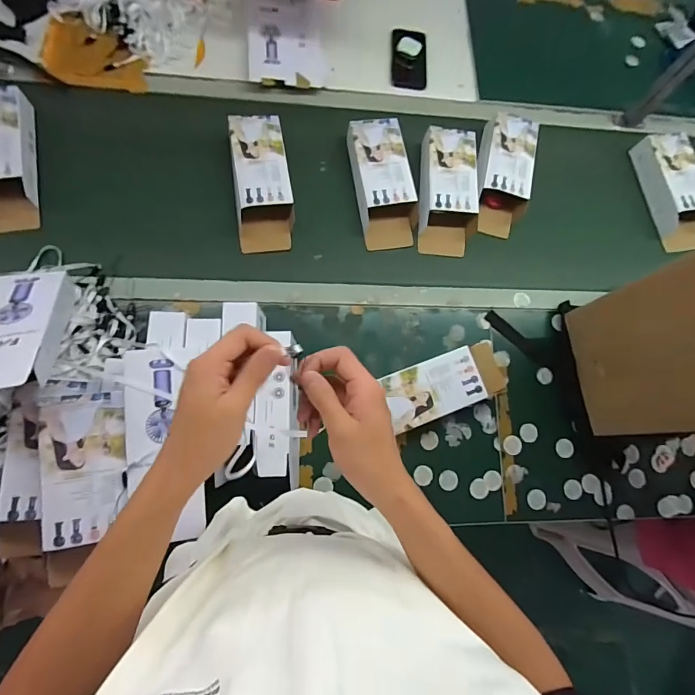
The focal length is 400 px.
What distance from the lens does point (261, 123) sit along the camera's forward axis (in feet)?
2.453

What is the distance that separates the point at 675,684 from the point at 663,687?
0.045 meters

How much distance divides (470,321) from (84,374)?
66.5 centimetres

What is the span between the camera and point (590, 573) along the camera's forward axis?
1249 mm

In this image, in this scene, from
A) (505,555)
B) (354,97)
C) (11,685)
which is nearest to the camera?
(11,685)

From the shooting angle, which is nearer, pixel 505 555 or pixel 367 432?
pixel 367 432

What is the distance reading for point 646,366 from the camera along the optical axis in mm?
578

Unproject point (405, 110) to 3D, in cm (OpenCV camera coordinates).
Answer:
(12.4, -50.5, 85.5)

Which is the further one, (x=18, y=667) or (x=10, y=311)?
(x=10, y=311)

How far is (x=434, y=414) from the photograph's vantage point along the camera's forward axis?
26.56 inches

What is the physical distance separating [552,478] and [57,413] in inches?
30.95

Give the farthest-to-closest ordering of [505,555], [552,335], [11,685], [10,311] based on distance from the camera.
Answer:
[505,555] → [552,335] → [10,311] → [11,685]

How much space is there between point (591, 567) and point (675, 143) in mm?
1179

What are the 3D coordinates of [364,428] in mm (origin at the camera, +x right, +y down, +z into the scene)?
(13, 64, 312)

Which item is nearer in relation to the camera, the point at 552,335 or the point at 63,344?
the point at 63,344

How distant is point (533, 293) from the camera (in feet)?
2.581

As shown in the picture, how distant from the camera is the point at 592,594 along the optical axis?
1.302 metres

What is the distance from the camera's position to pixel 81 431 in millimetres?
508

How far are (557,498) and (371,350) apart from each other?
1.400 feet

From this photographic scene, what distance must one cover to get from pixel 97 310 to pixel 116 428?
0.815 ft

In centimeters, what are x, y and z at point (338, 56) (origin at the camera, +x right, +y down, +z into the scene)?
(-2.0, -61.9, 85.2)

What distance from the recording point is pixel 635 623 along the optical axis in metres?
1.255

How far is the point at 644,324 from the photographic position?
1.871 feet
